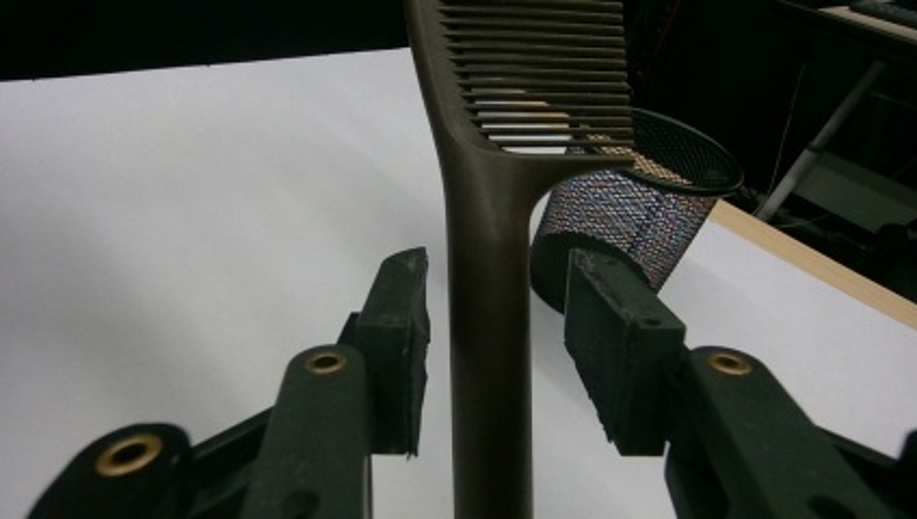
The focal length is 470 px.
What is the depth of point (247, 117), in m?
0.38
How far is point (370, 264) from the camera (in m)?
0.28
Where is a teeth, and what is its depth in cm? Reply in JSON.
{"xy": [539, 65], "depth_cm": 9.4}
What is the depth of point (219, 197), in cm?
29.5
